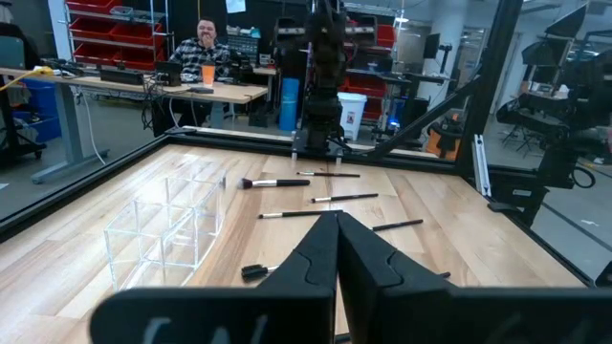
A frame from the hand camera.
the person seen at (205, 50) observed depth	238 cm
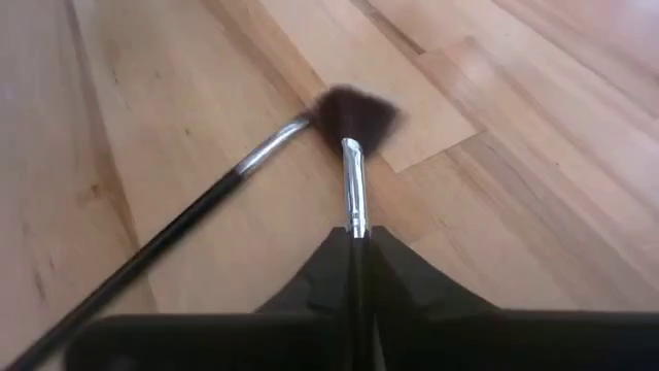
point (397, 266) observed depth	8 cm
